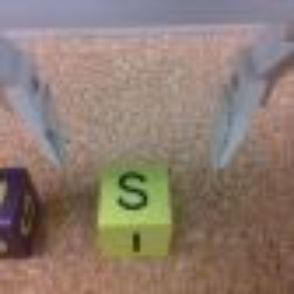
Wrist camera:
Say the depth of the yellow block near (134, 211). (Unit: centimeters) Depth: 17 centimeters.
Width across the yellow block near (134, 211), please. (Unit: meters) About 0.03 meters across.
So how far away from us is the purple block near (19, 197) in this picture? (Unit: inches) The purple block near (19, 197) sits about 7 inches away.
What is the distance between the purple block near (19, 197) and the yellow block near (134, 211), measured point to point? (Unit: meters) Looks like 0.06 meters.
